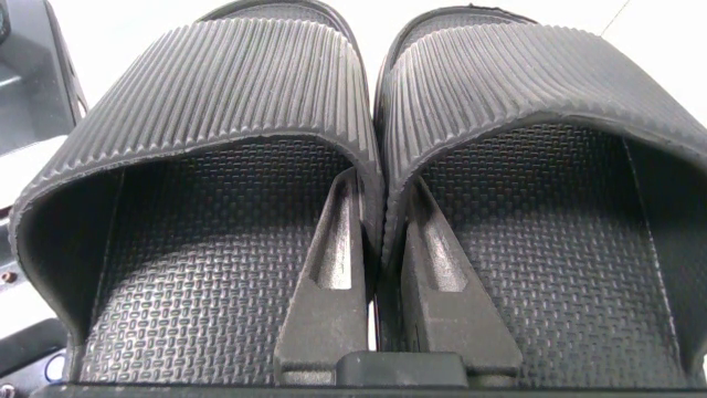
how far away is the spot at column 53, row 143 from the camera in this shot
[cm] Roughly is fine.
About 31 centimeters from the camera.

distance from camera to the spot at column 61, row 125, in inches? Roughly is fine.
It's 13 inches away.

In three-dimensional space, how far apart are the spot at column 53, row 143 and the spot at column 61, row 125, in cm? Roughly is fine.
About 2 centimeters apart.

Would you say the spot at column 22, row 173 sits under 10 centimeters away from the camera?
no

